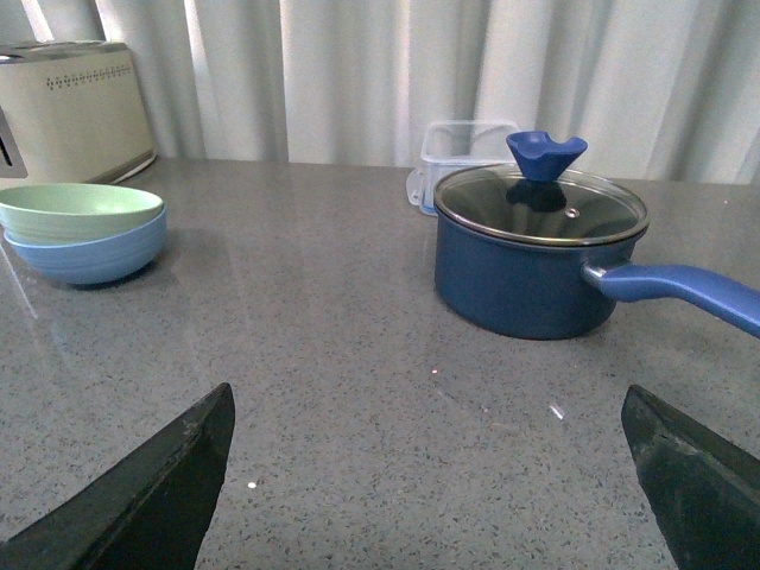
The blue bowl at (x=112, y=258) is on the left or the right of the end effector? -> left
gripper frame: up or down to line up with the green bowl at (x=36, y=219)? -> down
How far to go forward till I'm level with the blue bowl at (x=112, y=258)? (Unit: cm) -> about 29.8 cm
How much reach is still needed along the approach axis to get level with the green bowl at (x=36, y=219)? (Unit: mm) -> about 287 mm
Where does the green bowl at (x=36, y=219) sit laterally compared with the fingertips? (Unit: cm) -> left 29.3 cm
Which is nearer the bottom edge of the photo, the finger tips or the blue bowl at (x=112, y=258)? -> the finger tips
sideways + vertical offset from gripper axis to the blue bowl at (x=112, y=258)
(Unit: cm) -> left 24.7 cm, down 11.4 cm
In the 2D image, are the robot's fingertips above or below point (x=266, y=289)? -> below
